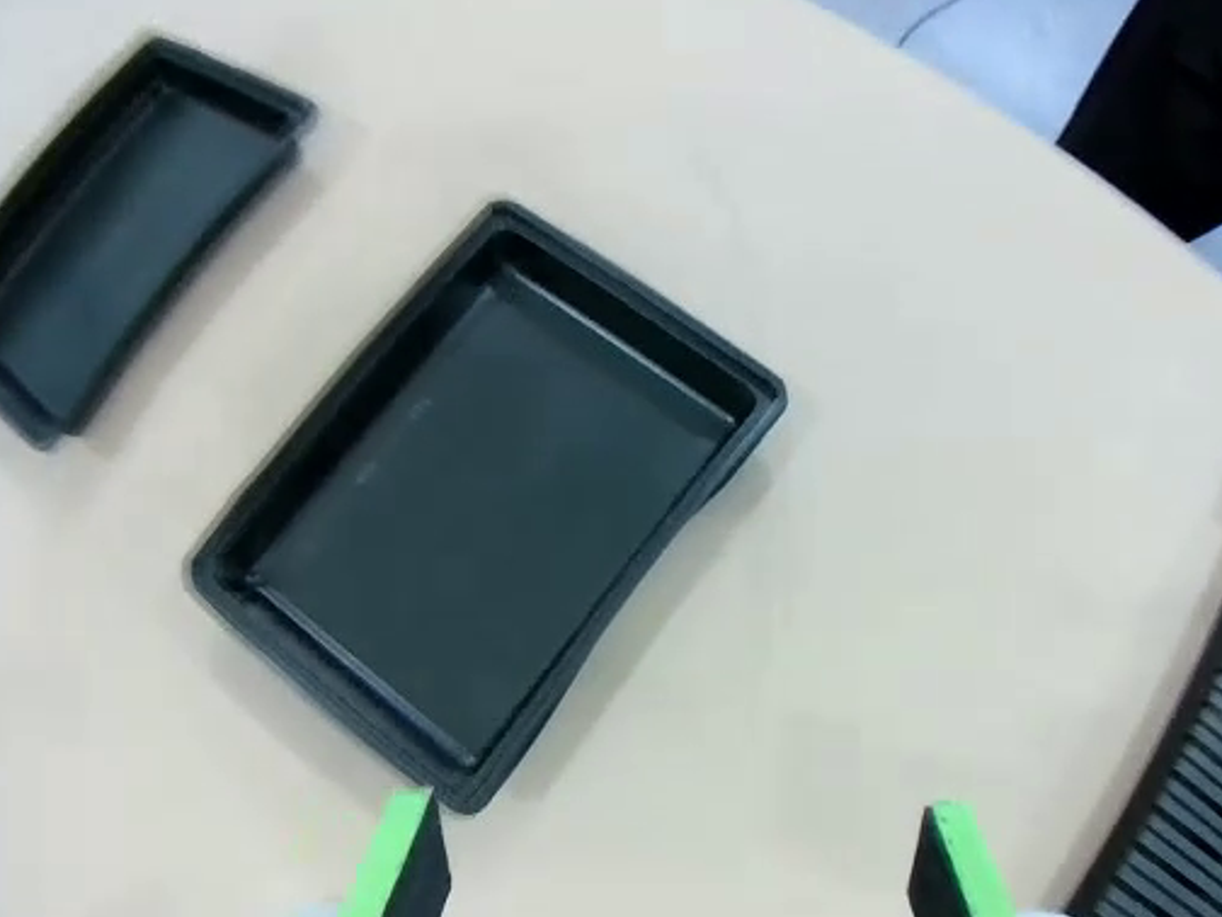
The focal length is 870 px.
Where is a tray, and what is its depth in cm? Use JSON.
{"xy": [432, 551], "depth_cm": 31.6}
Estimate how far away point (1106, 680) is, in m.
0.319
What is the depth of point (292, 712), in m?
0.306
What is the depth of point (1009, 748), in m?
0.313
